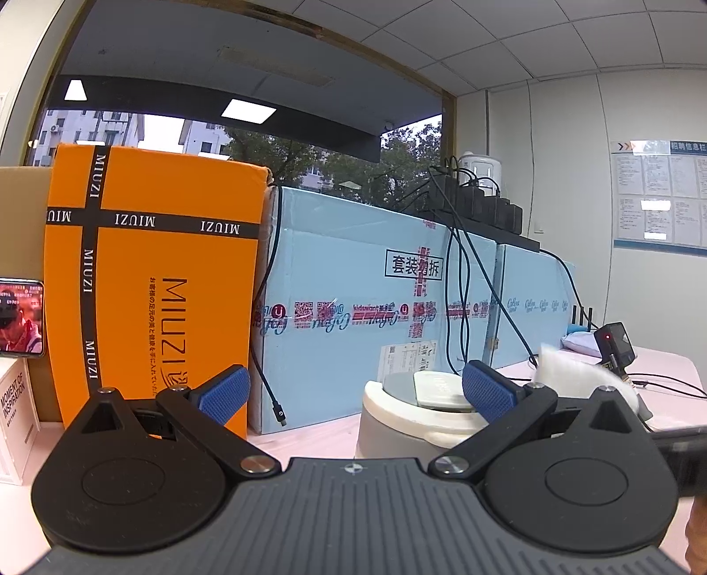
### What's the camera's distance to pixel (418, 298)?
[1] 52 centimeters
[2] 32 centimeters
1

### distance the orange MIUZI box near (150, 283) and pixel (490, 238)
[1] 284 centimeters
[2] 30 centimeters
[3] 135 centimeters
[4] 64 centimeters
4

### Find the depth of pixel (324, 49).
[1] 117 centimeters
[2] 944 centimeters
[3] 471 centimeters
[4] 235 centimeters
4

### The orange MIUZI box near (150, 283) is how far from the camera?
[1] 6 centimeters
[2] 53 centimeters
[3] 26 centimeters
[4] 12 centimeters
3

